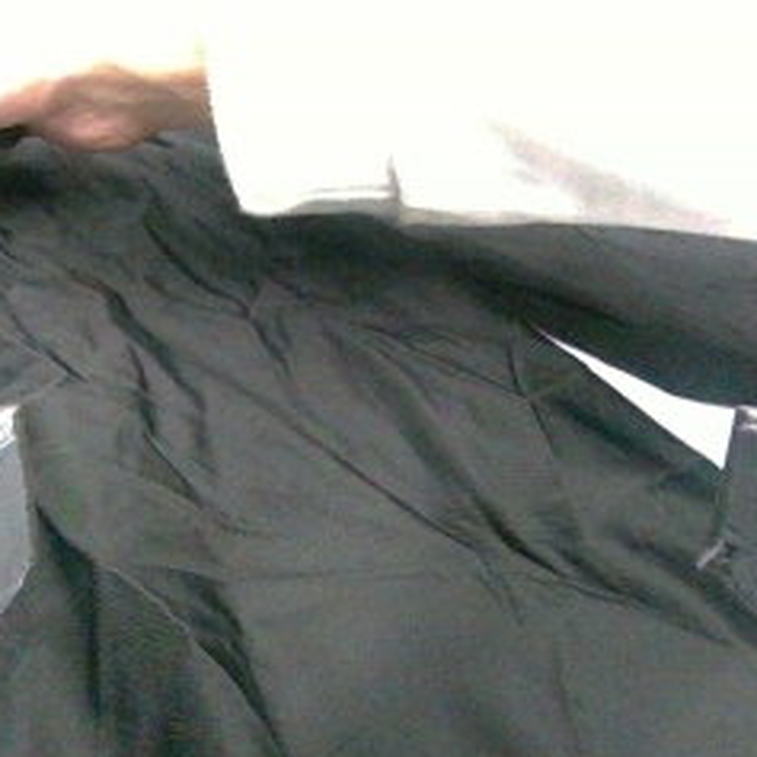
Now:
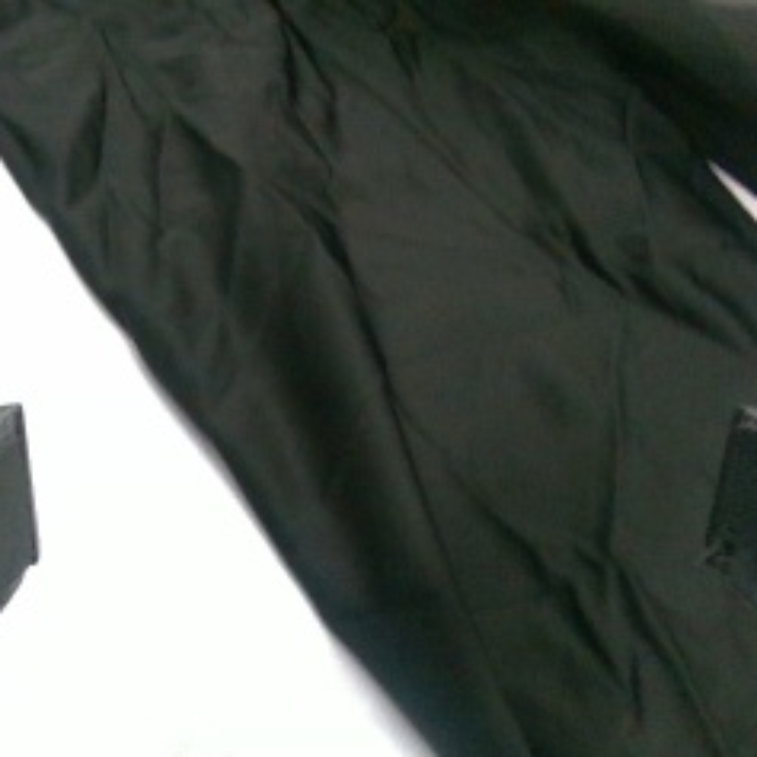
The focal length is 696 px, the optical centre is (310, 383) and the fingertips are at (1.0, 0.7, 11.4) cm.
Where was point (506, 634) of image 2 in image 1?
out of view
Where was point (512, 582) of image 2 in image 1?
out of view
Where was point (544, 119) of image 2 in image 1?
[429, 381]
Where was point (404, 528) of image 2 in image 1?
out of view
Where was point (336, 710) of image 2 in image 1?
out of view
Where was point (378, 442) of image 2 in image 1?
out of view
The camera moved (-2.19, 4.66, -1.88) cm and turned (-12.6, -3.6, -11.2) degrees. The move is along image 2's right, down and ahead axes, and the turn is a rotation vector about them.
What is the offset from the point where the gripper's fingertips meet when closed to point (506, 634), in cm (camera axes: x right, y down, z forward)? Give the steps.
In image 1: out of view, so can't triangulate
Depth by eye ≈ 13.1 cm
Right of the camera = (x − centre x) × depth ÷ focal length = (506 − 310) × 13.1 ÷ 696 = 3.7 cm
Down from the camera = (y − centre y) × depth ÷ focal length = (634 − 383) × 13.1 ÷ 696 = 4.7 cm
Offset = (right, down, depth) − fingertips = (3.7, 4.7, 13.1) − (1.0, 0.7, 11.4) = (2.7, 4.0, 1.7) cm
Between the fingers? no
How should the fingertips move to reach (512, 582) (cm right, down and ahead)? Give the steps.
In image 1: out of view, so can't triangulate
Depth by eye ≈ 13.5 cm
Right of the camera = (x − centre x) × depth ÷ focal length = (512 − 310) × 13.5 ÷ 696 = 3.9 cm
Down from the camera = (y − centre y) × depth ÷ focal length = (582 − 383) × 13.5 ÷ 696 = 3.9 cm
Offset = (right, down, depth) − fingertips = (3.9, 3.9, 13.5) − (1.0, 0.7, 11.4) = (2.9, 3.2, 2.1) cm
Between the fingers? no
